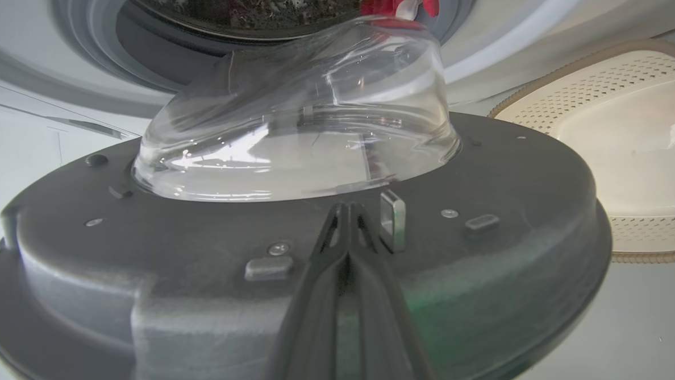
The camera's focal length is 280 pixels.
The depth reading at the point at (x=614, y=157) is 37.7 centimeters.
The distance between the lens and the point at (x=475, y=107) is 45.1 centimeters.
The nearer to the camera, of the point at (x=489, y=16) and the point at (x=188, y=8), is the point at (x=489, y=16).
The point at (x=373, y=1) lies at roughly 30.3 centimeters from the camera.
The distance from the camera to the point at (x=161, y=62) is 28.5 centimeters.
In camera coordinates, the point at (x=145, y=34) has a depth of 26.7 centimeters.
